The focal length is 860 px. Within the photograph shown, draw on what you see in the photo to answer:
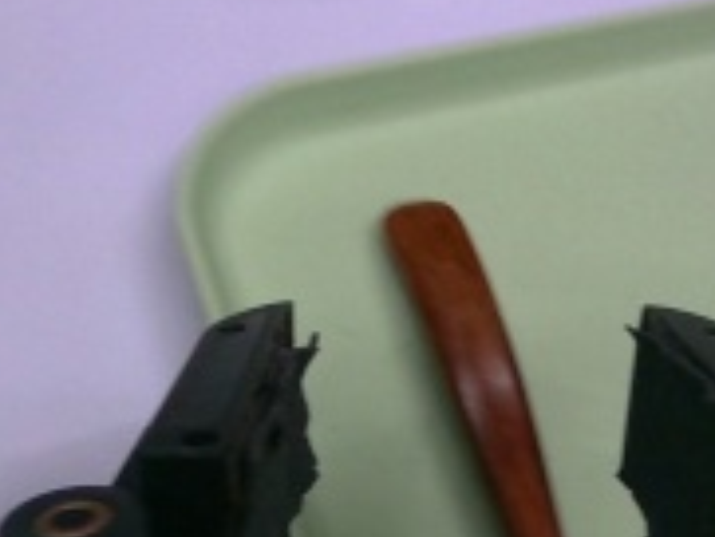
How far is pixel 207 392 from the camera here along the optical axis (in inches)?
3.32

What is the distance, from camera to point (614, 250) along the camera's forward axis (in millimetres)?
181

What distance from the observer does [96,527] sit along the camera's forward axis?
0.070 metres

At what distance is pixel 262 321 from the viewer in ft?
0.326

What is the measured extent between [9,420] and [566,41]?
14.5 centimetres

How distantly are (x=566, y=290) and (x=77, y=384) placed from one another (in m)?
0.097

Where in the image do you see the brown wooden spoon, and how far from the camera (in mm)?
[503, 448], 148 mm

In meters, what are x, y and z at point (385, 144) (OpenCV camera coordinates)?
(0.006, -0.027, 0.192)

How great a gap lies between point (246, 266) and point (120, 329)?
0.027 metres

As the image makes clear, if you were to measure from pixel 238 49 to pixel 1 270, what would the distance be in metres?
0.079

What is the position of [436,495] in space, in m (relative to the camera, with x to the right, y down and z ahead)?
(0.014, 0.039, 0.146)

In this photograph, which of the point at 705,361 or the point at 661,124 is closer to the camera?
the point at 705,361

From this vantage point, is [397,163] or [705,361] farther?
[397,163]

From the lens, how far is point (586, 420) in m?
0.157

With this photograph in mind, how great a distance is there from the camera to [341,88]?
189mm

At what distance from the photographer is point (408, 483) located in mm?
147

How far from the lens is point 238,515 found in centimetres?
7.5

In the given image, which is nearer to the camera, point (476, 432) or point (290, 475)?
point (290, 475)
